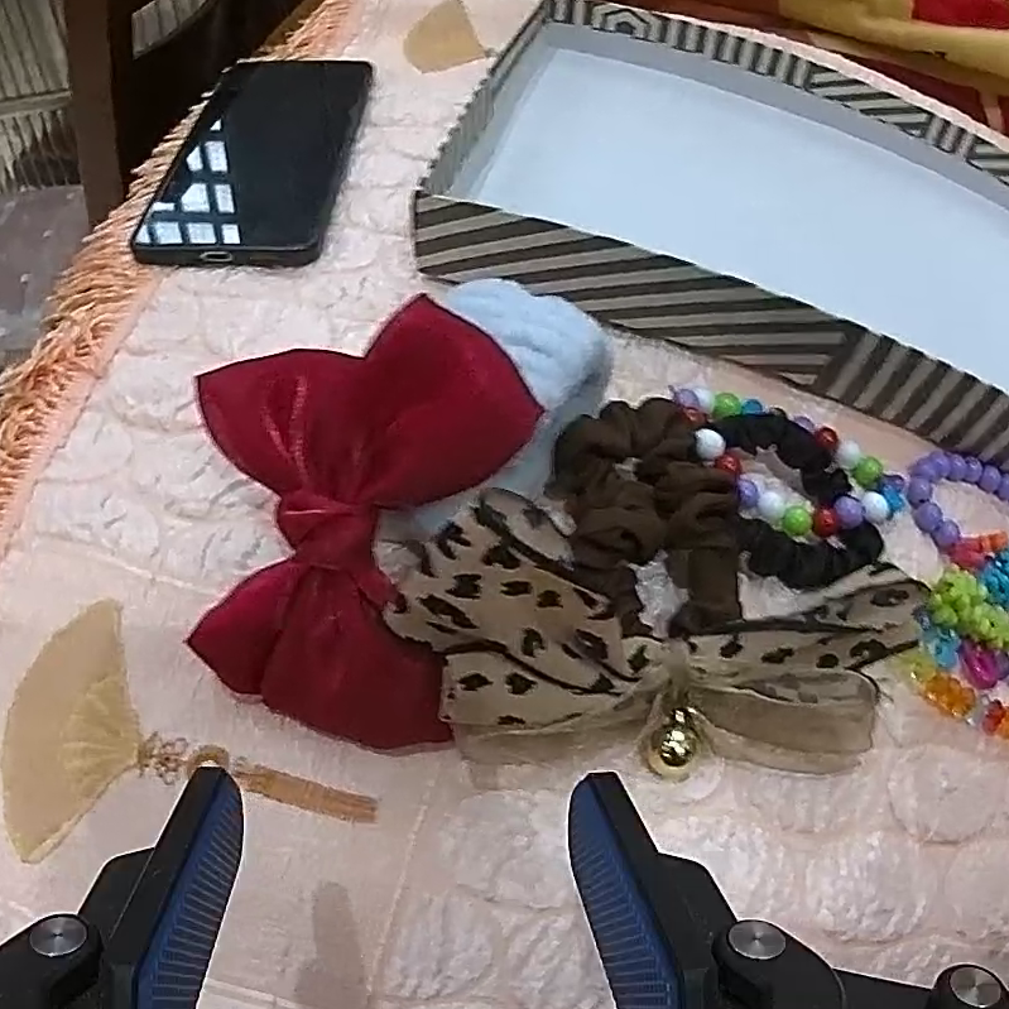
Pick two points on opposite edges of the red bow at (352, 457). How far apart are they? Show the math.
Real size: about 10.0 cm
Opposite edges: (280, 711), (393, 315)
Size in pixels = sqrt((393 - 280)^2 + (711 - 315)^2) = 412 px
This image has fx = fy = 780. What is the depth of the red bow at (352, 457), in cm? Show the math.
Depth = focal length * real size / size in pixels = 780 * 10.0 / 412 = 18.9 cm
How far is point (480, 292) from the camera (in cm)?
20.7
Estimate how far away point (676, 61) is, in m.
0.318
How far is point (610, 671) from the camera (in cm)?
17.7
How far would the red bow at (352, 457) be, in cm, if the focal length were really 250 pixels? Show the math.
Depth = focal length * real size / size in pixels = 250 * 10.0 / 412 = 6.1 cm
